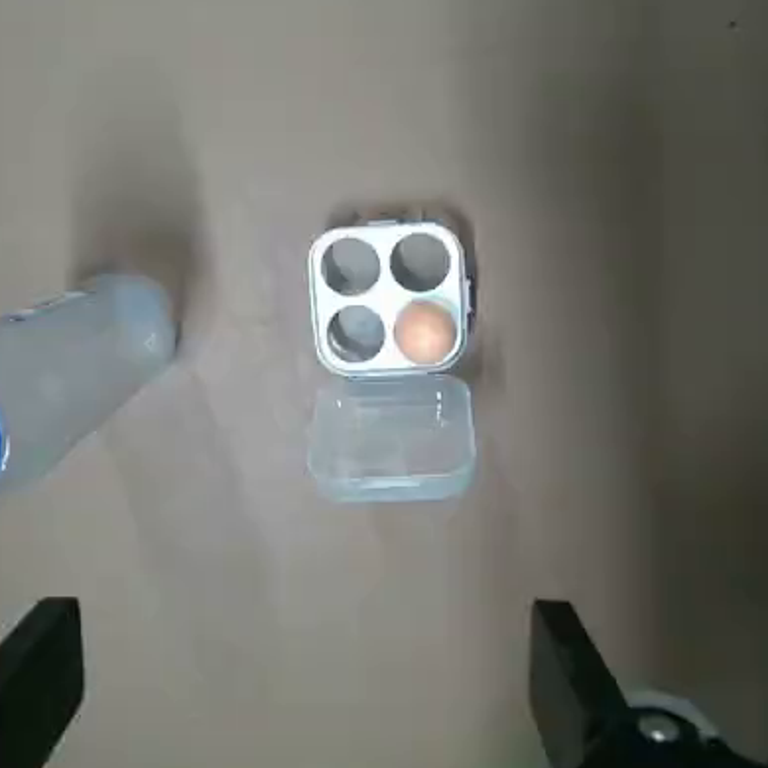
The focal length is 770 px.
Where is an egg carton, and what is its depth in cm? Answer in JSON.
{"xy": [373, 268], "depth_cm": 53.0}
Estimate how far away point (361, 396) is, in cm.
54.6
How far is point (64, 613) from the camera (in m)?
0.13
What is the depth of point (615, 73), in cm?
50.0
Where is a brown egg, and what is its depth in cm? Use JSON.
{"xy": [424, 331], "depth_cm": 51.0}
